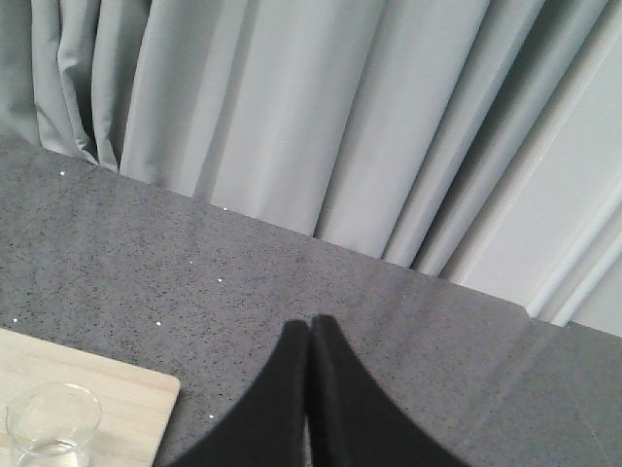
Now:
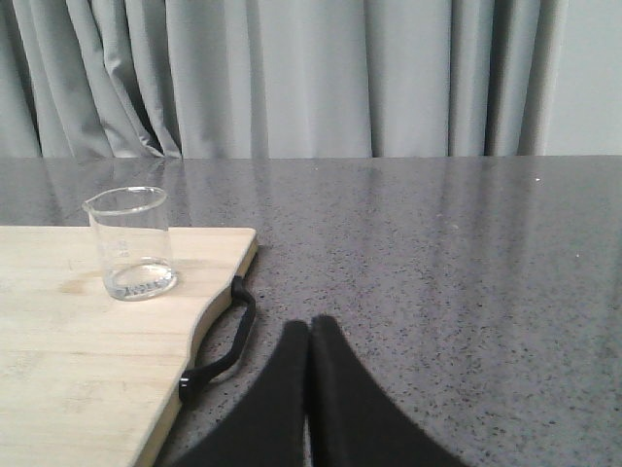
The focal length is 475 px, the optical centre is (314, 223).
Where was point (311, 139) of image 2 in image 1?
[260, 200]
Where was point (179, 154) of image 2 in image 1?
[116, 168]
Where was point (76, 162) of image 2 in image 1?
out of view
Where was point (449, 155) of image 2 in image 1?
[382, 258]
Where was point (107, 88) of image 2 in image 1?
[53, 81]
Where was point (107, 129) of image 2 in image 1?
[40, 114]
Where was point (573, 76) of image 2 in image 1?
[511, 231]
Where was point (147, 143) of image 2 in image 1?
[83, 147]
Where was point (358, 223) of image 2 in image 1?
hidden
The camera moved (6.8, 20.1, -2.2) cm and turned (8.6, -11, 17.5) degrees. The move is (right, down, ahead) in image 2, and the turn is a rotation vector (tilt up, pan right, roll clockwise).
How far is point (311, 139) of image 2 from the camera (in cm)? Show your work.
Match in image 1: (260, 200)
Lens distortion: small
With the camera's turn undone = (260, 200) rotated by (-8.6, 11, -17.5) degrees = (357, 274)
Shift in y = 274 - 139 = 135 px
Pixels from centre = 274 - 223 = 51 px
Depth = (focal length * move down - pixels from centre * move ahead) / shift = (475 * 20.1 - 51 * (-2.2)) / 135 = (9547.5 - (-112.2)) / 135 = 9659.7 / 135 = 71.6 cm
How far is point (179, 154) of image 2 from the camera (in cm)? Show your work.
Match in image 1: (116, 168)
Lens distortion: small
With the camera's turn undone = (116, 168) rotated by (-8.6, 11, -17.5) degrees = (218, 285)
Shift in y = 285 - 154 = 131 px
Pixels from centre = 285 - 223 = 62 px
Depth = (focal length * move down - pixels from centre * move ahead) / shift = (475 * 20.1 - 62 * (-2.2)) / 131 = (9547.5 - (-136.4)) / 131 = 9683.9 / 131 = 73.9 cm
